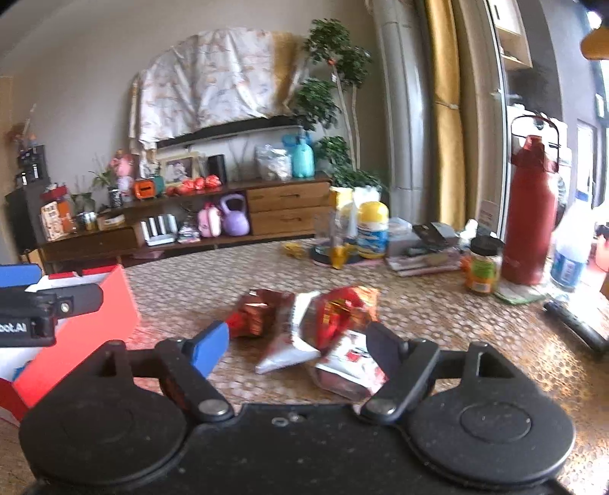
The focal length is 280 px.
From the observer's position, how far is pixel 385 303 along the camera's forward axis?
1.362 ft

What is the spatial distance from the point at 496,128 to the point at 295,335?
1.499 m

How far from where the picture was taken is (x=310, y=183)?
159.9 centimetres

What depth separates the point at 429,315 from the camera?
1.226 feet

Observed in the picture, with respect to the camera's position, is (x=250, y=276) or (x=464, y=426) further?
(x=250, y=276)

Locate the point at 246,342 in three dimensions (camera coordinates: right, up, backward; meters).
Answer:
(-0.070, -0.111, -0.364)

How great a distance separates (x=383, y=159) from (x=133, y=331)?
171.1cm

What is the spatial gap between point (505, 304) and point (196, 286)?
55.1cm

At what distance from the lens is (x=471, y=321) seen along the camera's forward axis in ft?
1.126

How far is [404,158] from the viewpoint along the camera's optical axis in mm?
1491

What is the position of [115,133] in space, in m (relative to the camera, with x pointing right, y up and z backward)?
(-1.416, 0.966, -1.690)

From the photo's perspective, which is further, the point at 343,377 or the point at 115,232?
the point at 115,232

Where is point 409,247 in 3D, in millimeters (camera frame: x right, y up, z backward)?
(220, 23, -536)

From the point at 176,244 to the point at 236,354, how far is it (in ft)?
5.292

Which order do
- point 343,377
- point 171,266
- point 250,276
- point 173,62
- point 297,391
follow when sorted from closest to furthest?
point 343,377
point 297,391
point 250,276
point 171,266
point 173,62

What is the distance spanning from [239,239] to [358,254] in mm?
1263

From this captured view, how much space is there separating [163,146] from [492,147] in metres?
2.077

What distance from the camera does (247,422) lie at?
0.175ft

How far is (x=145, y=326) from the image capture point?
406 mm

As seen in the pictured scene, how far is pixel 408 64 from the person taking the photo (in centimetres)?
123.4

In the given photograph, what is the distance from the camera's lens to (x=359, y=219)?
531 mm

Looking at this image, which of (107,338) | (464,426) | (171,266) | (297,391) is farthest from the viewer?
(171,266)

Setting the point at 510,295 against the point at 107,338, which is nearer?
the point at 107,338
